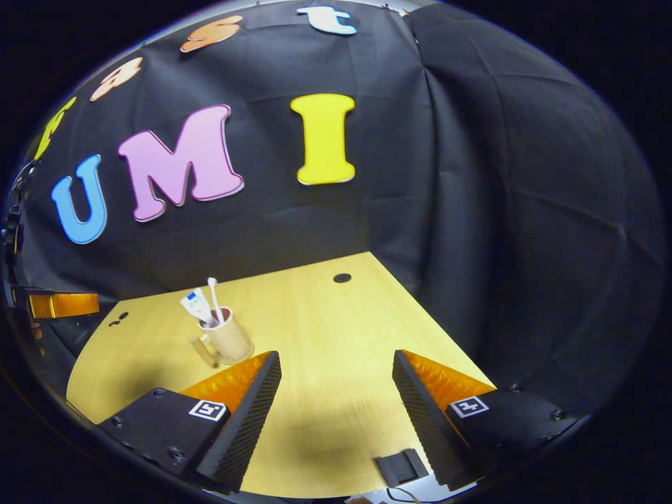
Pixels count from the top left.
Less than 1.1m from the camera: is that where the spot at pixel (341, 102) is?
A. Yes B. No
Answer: A
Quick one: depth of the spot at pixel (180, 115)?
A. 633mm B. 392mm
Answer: B
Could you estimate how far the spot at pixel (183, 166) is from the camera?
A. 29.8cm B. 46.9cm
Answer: B
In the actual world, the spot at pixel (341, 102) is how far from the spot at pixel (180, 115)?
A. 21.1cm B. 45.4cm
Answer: B
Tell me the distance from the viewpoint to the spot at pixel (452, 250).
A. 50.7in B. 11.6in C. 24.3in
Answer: C
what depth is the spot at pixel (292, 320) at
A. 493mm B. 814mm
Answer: A
